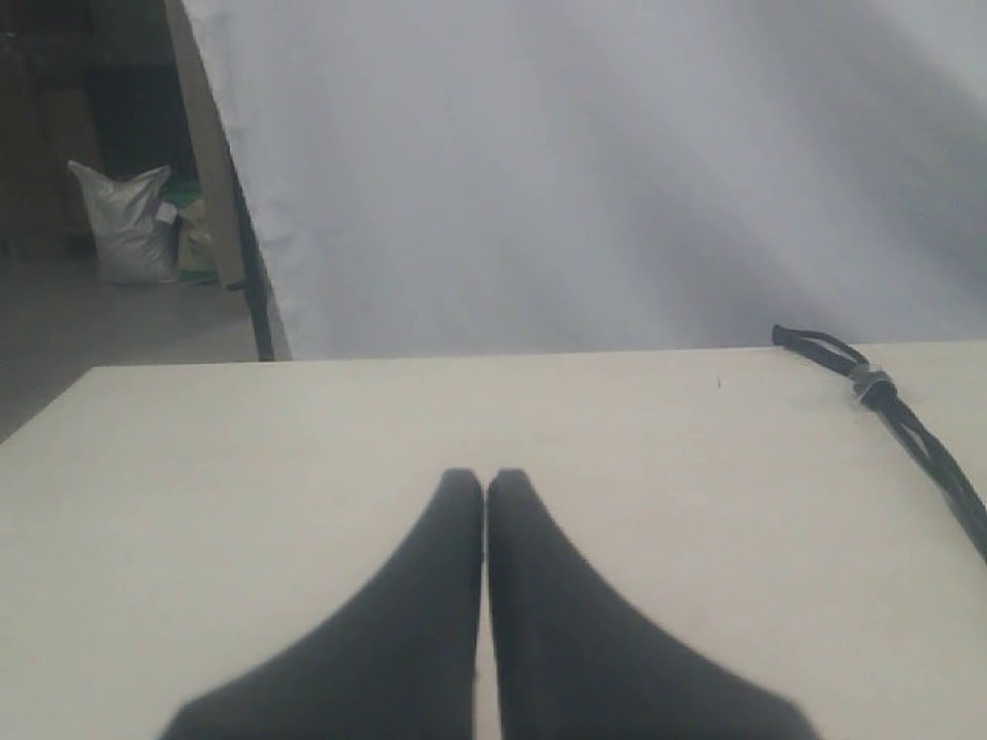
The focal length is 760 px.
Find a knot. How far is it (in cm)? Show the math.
Location: (875, 389)
Edge pixels: (856, 395), (886, 373)
Apparent size = sqrt((886 - 856)^2 + (395 - 373)^2) = 37 px
Real size: about 2.8 cm
Distance = focal length * real size / apparent size = 760 * 2.8 / 37 = 57.5 cm
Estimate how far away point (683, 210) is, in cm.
93.8
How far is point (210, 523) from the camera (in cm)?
48.9
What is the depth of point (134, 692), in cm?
36.3
